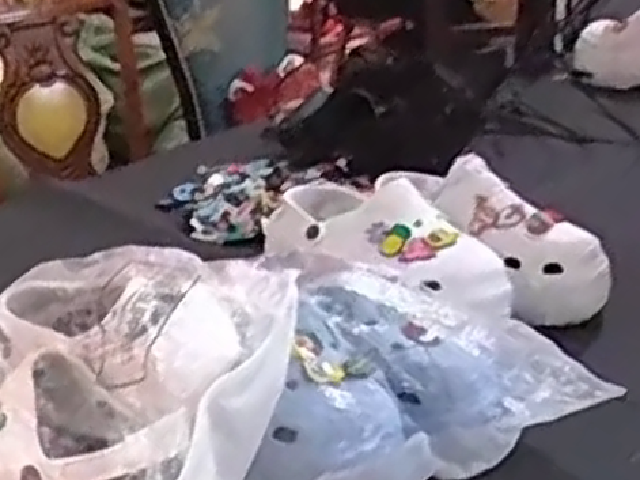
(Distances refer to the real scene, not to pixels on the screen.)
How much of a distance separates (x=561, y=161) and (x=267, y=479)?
0.829m

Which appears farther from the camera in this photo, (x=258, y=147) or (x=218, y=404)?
(x=258, y=147)

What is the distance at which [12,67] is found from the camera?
6.375 ft

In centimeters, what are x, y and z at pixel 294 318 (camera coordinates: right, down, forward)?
(-1.9, 5.5, 70.4)

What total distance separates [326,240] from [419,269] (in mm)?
108

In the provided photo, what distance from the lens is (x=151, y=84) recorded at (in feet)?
9.055

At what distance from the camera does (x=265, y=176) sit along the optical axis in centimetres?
126.1

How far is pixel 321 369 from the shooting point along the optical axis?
677 mm

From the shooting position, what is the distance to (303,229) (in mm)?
943

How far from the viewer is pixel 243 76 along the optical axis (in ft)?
6.607

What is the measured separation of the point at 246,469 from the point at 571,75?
1.075 metres

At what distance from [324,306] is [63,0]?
1.402 meters

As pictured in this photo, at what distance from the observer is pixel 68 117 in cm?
194.9

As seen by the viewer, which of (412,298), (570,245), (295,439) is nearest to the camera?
(295,439)

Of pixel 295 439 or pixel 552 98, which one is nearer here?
pixel 295 439

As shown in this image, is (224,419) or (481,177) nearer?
(224,419)

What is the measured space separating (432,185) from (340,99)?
41.1 centimetres

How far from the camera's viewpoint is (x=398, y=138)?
54.07 inches

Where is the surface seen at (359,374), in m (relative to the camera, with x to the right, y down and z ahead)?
(0.025, 0.089, 0.677)

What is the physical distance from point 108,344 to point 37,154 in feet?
4.564

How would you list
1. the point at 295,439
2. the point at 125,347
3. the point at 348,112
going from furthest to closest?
the point at 348,112, the point at 295,439, the point at 125,347

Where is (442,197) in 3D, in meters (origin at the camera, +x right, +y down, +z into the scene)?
(0.111, -0.038, 0.960)

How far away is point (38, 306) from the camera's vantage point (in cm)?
66.6
